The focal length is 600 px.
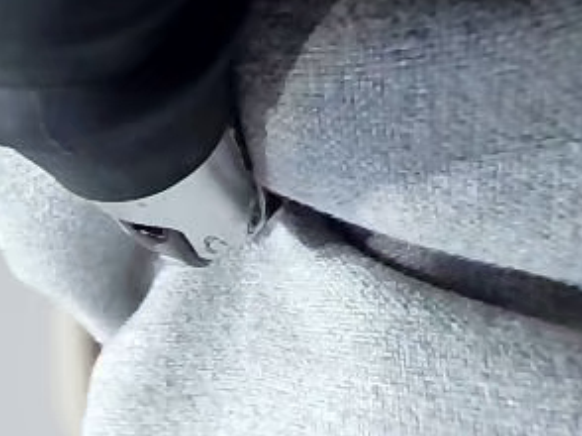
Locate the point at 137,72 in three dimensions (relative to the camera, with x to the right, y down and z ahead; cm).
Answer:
(-1.8, -1.7, 6.7)

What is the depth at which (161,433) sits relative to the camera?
0.385ft

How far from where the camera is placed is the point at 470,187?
75 millimetres

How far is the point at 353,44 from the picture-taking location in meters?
0.071

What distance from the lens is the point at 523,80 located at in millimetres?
72

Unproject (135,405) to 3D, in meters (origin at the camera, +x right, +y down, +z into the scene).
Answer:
(-0.031, 0.037, 0.124)

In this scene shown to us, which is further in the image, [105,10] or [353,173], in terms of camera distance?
[353,173]

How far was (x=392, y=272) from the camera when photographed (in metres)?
0.092

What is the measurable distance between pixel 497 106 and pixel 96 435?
10.3cm

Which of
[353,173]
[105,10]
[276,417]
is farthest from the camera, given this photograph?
[276,417]

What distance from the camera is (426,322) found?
0.084 m

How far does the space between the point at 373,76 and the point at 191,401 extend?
72 mm

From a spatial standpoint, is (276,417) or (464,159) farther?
(276,417)

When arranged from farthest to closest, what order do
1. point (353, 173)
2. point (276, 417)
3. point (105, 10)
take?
point (276, 417), point (353, 173), point (105, 10)

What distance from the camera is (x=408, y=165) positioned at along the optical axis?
7.3 centimetres

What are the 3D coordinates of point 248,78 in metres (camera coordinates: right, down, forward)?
(-0.005, -0.018, 0.075)

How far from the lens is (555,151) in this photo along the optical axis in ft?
0.243

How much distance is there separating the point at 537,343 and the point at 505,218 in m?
0.017

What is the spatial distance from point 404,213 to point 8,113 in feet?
0.163

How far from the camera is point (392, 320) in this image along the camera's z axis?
0.087 metres

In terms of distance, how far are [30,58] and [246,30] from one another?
27 mm

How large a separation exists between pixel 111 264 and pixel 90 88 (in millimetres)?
68
